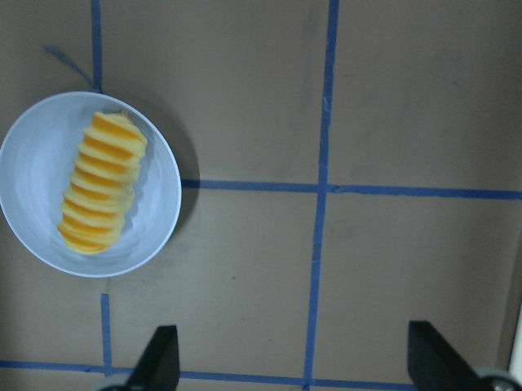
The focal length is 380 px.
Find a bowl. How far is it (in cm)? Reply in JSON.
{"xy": [38, 151], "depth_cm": 41.6}
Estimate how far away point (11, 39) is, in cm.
39.9
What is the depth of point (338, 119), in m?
0.398
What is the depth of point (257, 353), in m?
0.453
